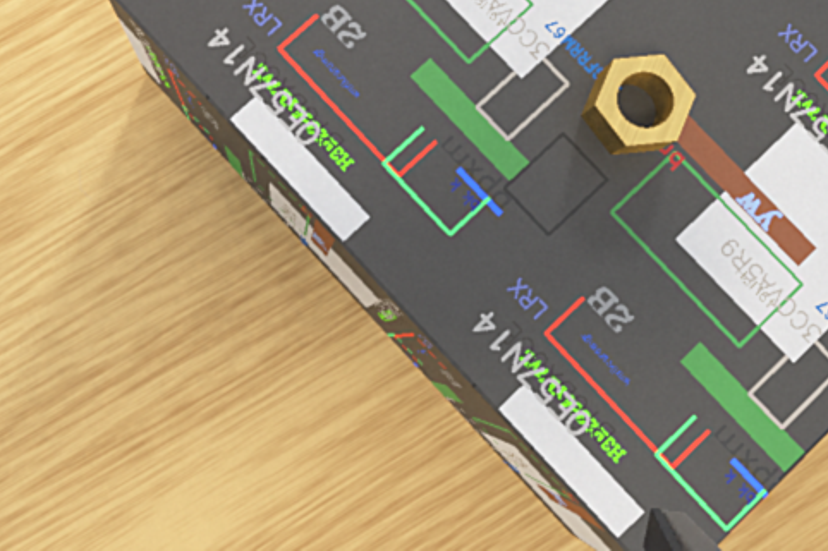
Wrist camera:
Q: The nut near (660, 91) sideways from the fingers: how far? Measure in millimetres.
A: Just about 80 mm to the right.
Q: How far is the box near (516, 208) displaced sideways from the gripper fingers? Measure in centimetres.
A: Roughly 4.8 cm to the right for the box near (516, 208).
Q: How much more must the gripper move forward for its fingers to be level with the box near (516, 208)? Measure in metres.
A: The box near (516, 208): 0.093 m.
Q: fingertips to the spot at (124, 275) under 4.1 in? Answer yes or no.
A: No.
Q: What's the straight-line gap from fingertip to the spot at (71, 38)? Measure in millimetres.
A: About 198 mm.
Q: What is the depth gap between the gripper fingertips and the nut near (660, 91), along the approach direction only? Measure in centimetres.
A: Around 10.1 cm forward.
